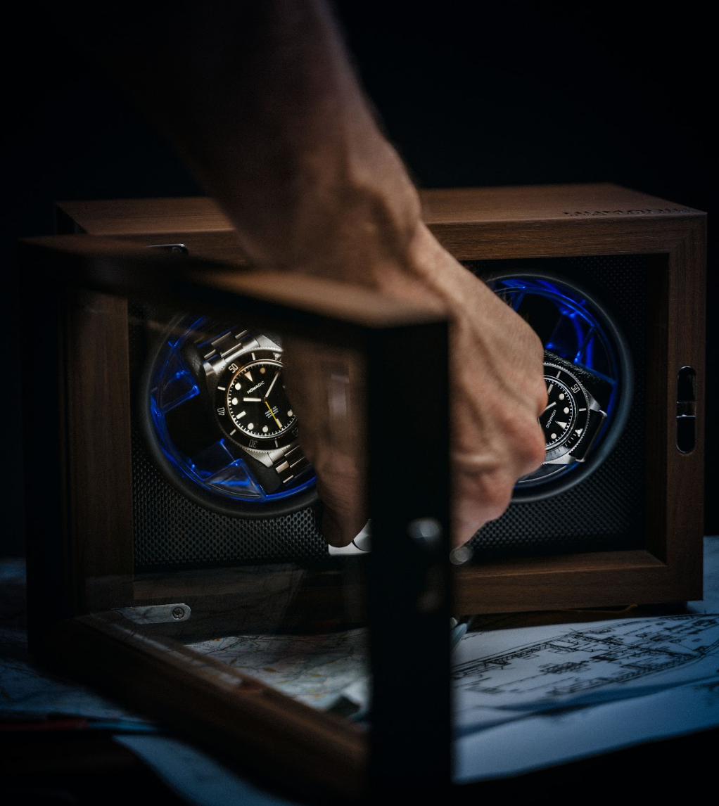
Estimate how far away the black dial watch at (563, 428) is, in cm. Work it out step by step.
Edges: (552, 353), (523, 487)
Actual size ~ 5.0 cm
Apparent size = sqrt((552 - 523)**2 + (487 - 353)**2) = 137 px
Focal length ~ 2360 px
Distance from the camera = focal length * actual size / apparent size = 2360 * 5.0 / 137 = 86.1 cm
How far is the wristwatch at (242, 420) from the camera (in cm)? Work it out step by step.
Edges: (222, 334), (296, 488)
Actual size ~ 5.9 cm
Apparent size = sqrt((296 - 222)**2 + (488 - 334)**2) = 171 px
Distance from the camera = focal length * actual size / apparent size = 2360 * 5.9 / 171 = 81.4 cm
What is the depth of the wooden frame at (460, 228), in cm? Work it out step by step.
Edges: (68, 216), (705, 216)
Actual size ~ 22.9 cm
Apparent size = 705 - 68 = 637 px
Distance from the camera = focal length * actual size / apparent size = 2360 * 22.9 / 637 = 84.8 cm
